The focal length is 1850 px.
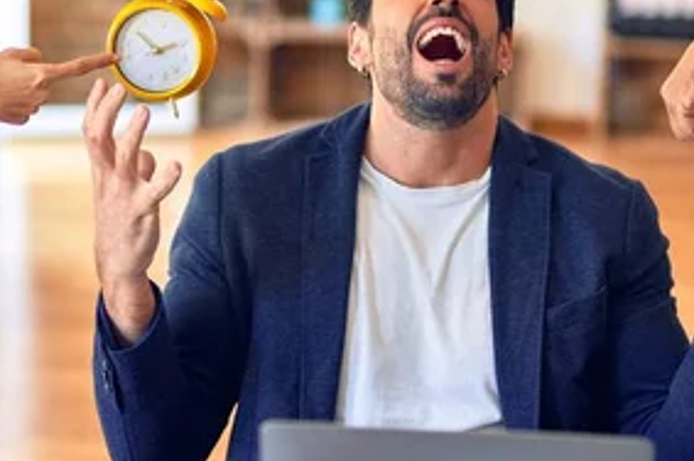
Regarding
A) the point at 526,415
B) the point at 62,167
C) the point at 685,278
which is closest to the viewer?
the point at 526,415

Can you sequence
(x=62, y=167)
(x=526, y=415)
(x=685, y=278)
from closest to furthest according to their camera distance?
(x=526, y=415) < (x=685, y=278) < (x=62, y=167)

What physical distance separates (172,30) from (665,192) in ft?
15.7

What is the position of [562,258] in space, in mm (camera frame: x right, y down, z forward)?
(251, 33, 2153)

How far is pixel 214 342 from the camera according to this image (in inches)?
85.2

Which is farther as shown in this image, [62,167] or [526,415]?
[62,167]

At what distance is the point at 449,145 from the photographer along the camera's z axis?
7.30 feet

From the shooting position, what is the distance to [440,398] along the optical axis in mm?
2130

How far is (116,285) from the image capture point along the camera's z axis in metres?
1.96

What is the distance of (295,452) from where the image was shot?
1.48 m

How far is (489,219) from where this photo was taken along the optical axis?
218cm

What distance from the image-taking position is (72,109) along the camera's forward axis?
7.84 metres

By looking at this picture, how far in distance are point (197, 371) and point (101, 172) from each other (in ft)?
1.14

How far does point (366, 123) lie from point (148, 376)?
432mm

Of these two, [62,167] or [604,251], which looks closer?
[604,251]

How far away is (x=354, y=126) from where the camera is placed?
2.25 meters

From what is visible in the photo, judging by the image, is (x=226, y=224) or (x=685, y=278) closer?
(x=226, y=224)

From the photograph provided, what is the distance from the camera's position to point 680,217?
20.7 ft

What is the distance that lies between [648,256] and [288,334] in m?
0.44

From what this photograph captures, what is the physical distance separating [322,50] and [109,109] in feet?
20.6

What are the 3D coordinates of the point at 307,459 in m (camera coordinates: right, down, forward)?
(-0.03, 0.18, 1.48)

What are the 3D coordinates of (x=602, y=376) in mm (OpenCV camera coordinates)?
(299, 171, 2164)

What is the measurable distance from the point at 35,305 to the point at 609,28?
3.42 meters
